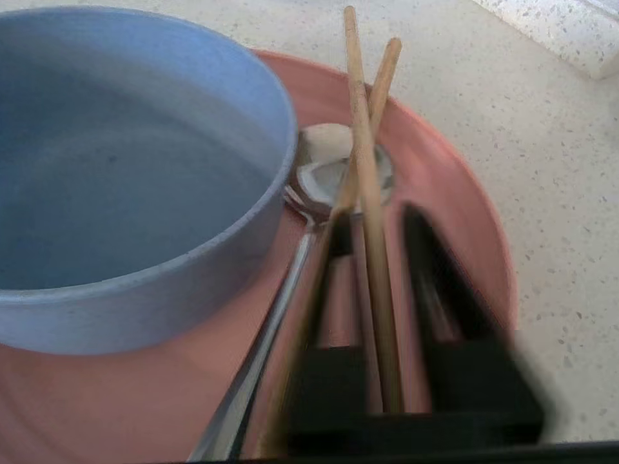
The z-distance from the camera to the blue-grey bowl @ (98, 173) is 7.0 inches.
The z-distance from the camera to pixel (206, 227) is 6.9 inches.
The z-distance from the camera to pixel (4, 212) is 6.2 inches.
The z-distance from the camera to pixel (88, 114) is 6.8 inches.
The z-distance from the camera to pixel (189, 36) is 6.2 inches.
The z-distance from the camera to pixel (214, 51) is 6.2 inches.
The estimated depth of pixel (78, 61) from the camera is 6.3 inches.
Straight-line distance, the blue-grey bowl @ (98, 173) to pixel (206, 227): 1.9 inches.
